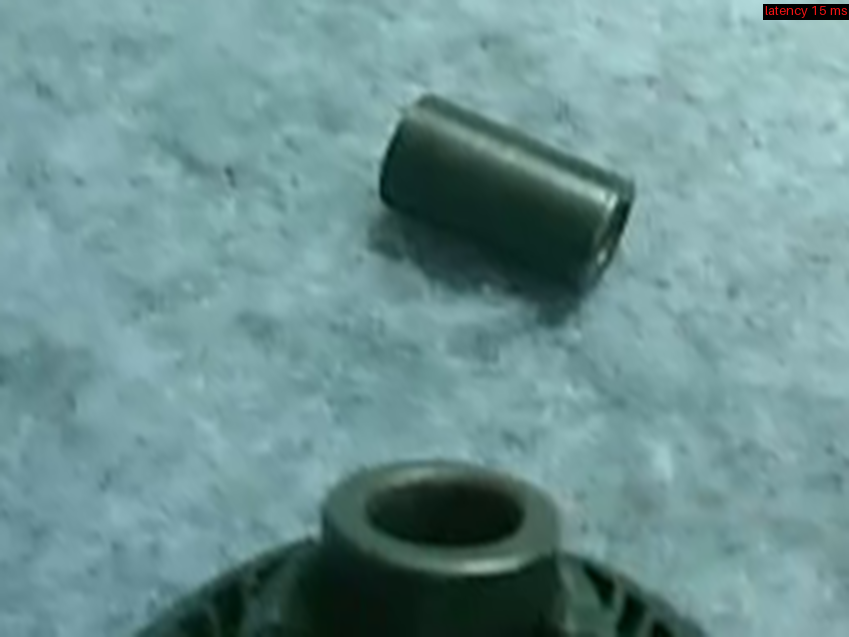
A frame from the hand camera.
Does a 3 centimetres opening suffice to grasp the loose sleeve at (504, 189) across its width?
Yes.

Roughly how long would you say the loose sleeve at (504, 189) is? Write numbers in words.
Four centimetres.

